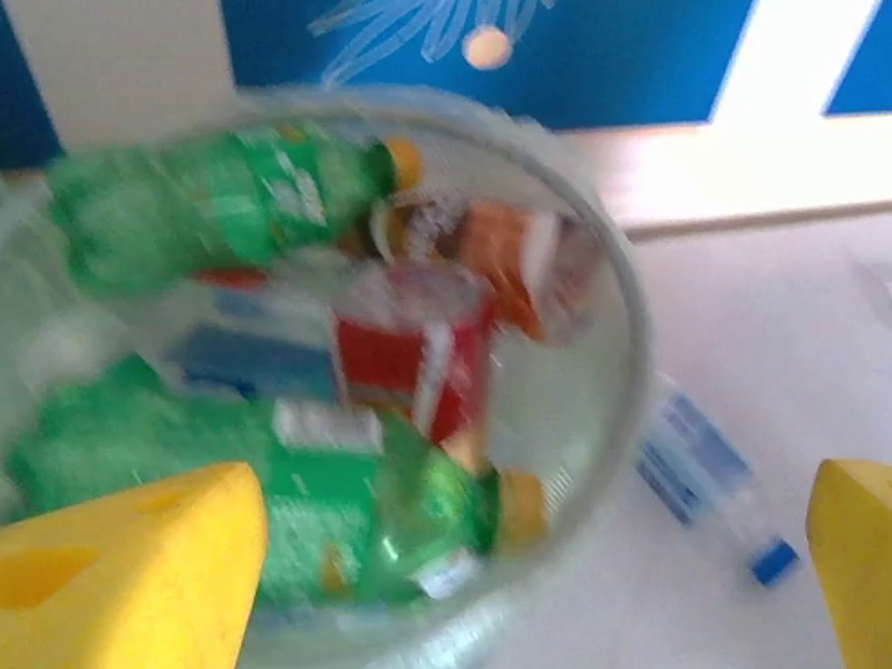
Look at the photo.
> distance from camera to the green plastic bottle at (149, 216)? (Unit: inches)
~11.0 inches
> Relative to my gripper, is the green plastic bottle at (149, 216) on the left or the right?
left
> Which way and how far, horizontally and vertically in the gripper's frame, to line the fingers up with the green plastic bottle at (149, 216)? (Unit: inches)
left by 5.9 inches, down by 1.7 inches
